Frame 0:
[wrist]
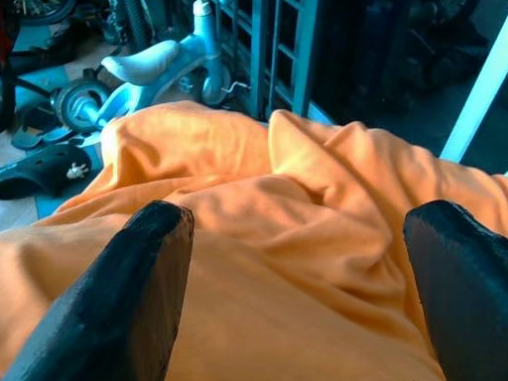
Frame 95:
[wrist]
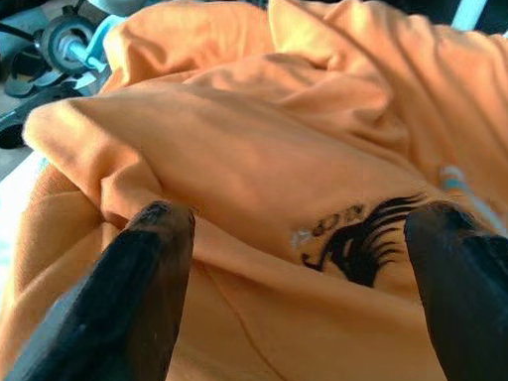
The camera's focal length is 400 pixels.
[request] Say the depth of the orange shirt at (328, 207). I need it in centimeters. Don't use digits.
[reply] Seventeen centimetres
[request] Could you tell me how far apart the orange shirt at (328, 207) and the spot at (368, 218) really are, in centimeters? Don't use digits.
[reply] Two centimetres
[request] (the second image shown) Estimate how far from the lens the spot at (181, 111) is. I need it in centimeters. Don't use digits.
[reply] Seventeen centimetres
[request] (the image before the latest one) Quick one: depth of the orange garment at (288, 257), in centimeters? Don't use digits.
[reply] Twenty centimetres
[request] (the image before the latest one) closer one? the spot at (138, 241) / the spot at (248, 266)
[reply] The spot at (138, 241)
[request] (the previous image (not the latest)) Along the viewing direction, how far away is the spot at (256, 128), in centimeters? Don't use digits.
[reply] Twenty-seven centimetres
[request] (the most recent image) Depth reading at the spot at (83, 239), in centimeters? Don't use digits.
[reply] Fourteen centimetres
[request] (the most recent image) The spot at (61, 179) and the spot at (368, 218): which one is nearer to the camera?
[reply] The spot at (61, 179)
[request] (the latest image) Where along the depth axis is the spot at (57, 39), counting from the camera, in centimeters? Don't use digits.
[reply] One hundred four centimetres
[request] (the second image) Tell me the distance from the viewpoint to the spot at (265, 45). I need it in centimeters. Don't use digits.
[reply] Twenty-nine centimetres
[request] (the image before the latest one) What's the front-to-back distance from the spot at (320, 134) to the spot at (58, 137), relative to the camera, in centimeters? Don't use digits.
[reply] Eighty-nine centimetres
